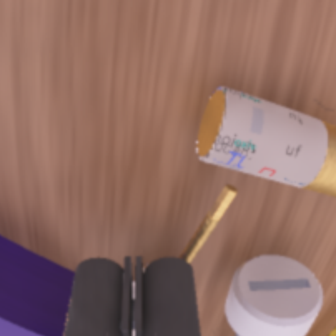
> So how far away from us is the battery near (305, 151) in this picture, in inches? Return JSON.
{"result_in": 3.3}
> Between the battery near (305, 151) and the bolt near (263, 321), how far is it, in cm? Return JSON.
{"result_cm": 5.1}
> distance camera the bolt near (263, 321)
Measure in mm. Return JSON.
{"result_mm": 100}
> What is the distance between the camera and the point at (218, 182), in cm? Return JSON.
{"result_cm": 10.8}
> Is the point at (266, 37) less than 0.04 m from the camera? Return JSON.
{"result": false}
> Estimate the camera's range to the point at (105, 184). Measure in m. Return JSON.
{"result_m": 0.106}
